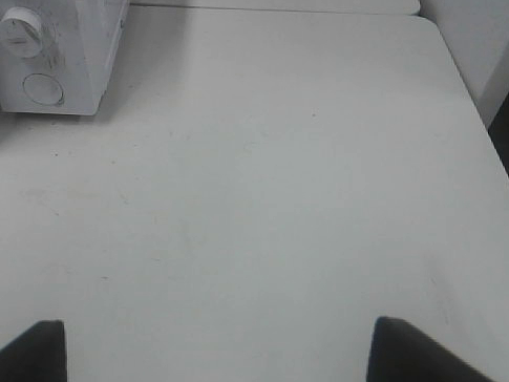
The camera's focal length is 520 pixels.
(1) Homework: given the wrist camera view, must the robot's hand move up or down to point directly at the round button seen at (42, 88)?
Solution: up
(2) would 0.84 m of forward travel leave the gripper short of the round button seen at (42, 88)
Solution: no
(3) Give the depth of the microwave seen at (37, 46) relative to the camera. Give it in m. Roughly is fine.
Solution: 0.44 m
